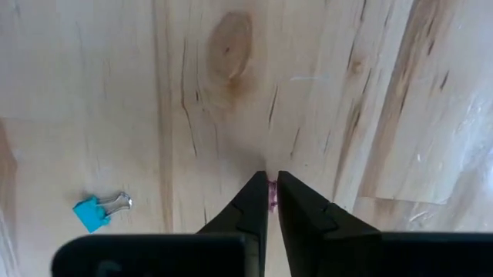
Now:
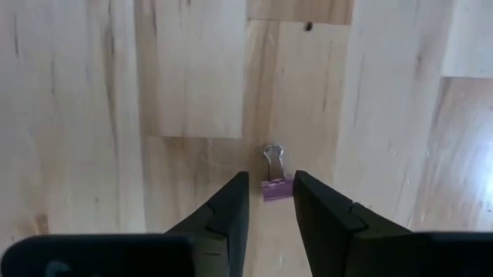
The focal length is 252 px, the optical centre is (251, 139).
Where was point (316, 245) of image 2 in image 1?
on the gripper
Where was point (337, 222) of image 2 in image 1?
on the gripper
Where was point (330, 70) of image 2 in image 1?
out of view
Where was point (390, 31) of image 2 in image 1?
out of view
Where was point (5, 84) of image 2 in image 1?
[251, 145]
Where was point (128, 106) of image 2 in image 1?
[354, 171]
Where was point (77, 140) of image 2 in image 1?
hidden
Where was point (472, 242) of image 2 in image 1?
on the gripper
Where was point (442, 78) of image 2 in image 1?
out of view
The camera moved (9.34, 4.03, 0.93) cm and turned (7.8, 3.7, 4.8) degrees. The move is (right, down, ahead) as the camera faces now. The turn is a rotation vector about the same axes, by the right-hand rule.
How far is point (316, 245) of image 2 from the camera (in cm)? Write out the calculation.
Same point in image 1: it moves with the camera, so can't triangulate
Depth by eye ~ 8.0 cm
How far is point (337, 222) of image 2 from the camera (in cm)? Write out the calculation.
Same point in image 1: it moves with the camera, so can't triangulate
Depth by eye ~ 6.6 cm
